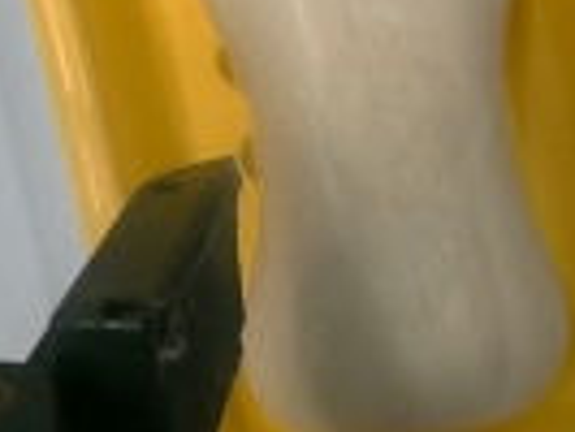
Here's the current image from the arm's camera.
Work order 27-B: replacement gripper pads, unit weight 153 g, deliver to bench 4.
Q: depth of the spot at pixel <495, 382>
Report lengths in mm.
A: 136 millimetres
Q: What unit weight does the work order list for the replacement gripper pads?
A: 153 g
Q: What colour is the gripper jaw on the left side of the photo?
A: Black
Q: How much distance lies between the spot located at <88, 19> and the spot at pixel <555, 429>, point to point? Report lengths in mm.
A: 98 millimetres
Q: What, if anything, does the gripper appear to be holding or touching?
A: Its visible jaw is right beside a pale, smooth, rounded object and may be touching it, but it isn't clear whether it is holding it.
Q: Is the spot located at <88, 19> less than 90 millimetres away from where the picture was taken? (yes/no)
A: no
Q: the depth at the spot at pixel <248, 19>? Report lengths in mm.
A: 139 millimetres
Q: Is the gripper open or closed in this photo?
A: Can't tell, only one jaw is visible
